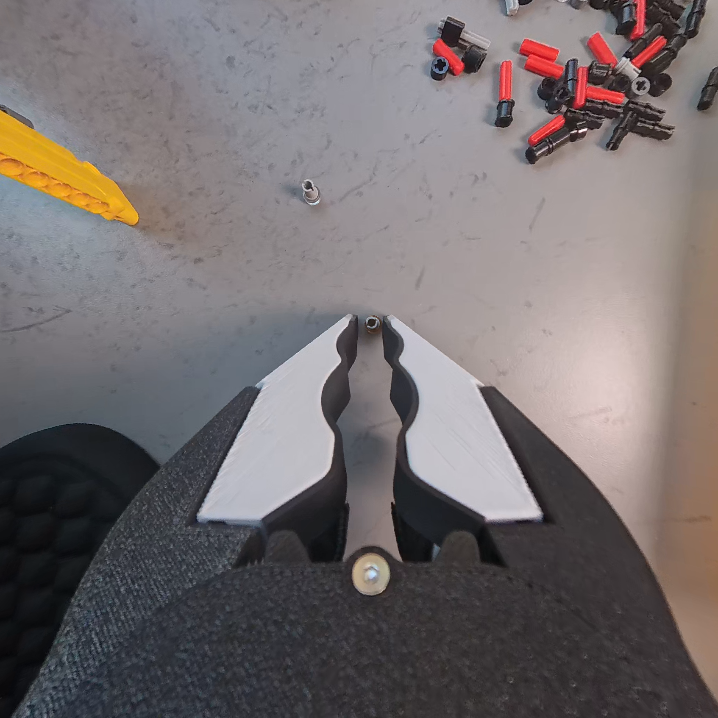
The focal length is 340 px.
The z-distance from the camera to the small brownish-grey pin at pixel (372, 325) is 15.4 centimeters.
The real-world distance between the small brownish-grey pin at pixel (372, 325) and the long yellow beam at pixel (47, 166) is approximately 12.5 centimeters.
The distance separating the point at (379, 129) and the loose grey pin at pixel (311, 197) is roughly 4.3 centimeters.
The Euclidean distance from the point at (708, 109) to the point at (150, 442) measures 29.0 centimeters.
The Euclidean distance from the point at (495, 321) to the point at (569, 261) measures 4.2 centimeters.
